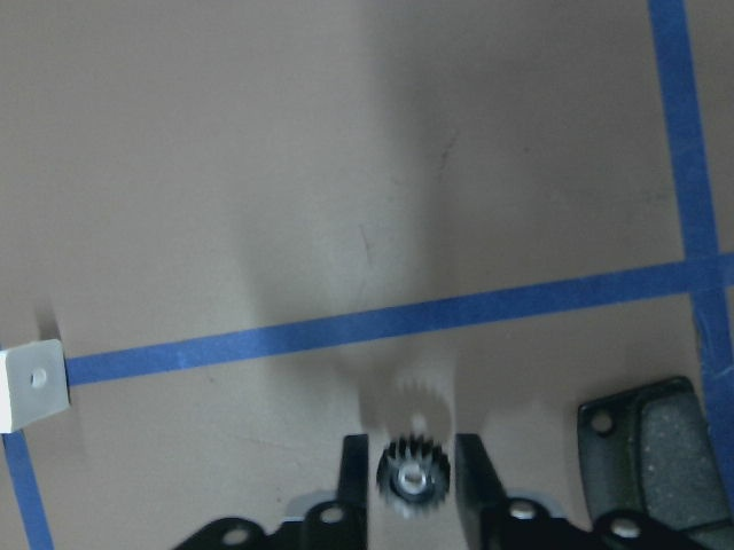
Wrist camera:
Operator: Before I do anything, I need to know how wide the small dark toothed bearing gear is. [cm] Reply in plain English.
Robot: The breadth of the small dark toothed bearing gear is about 2.2 centimetres.
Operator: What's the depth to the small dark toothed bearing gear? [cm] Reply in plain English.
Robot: The distance from the camera to the small dark toothed bearing gear is 16.1 centimetres.
